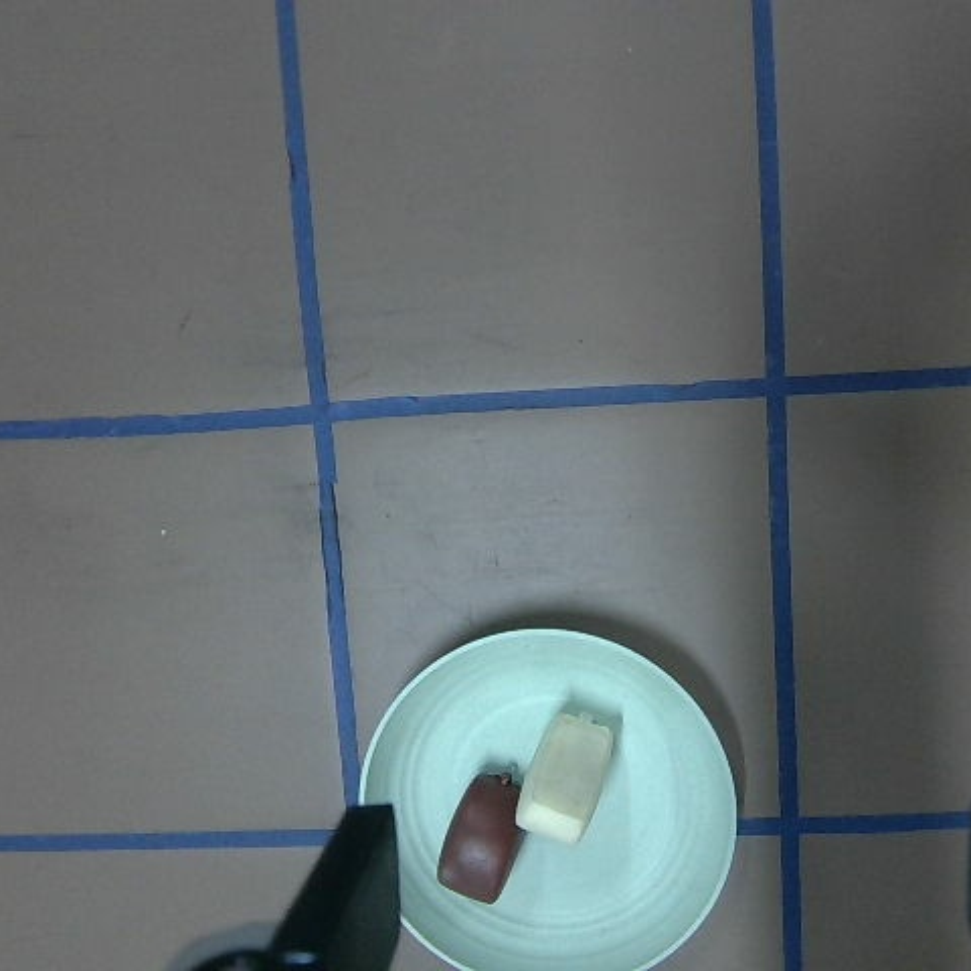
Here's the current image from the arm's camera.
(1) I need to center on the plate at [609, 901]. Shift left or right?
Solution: left
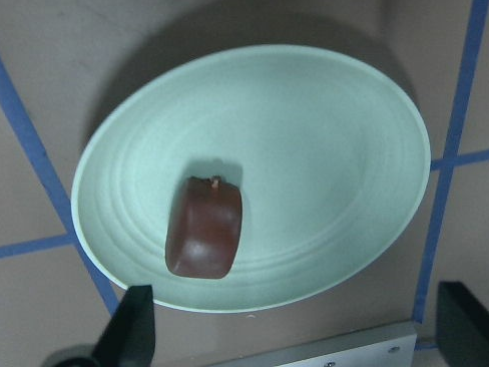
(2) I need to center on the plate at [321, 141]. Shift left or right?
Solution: right
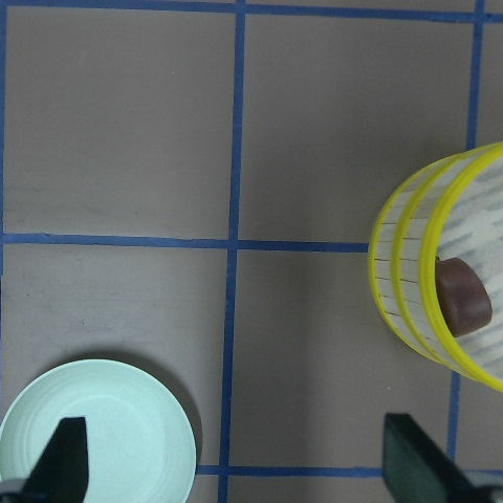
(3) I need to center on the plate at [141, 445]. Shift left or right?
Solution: left
